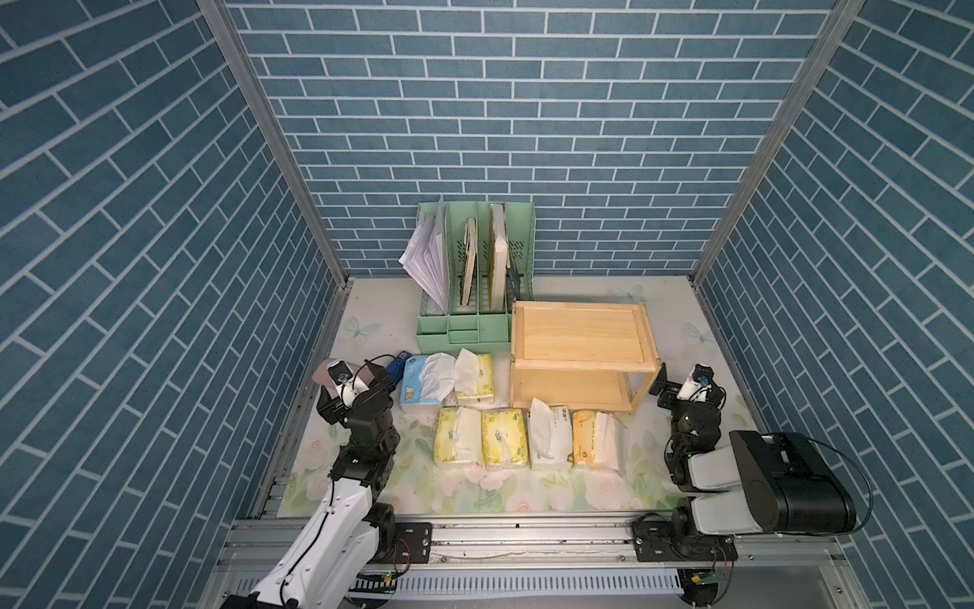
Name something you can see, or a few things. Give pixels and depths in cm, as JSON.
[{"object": "yellow lower tissue pack", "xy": [506, 439], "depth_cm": 85.4}, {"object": "green plastic file organizer", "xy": [470, 323], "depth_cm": 102.1}, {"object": "brown edged book", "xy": [471, 226], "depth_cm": 107.4}, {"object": "white paper stack", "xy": [425, 256], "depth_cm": 92.3}]
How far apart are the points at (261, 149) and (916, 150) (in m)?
1.269
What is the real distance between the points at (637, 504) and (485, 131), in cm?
92.1
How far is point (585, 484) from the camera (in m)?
0.828
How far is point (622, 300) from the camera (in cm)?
119.6
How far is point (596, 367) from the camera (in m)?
0.777
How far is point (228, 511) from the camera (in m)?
0.756
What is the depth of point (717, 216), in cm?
110.0
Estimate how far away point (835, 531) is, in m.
0.439
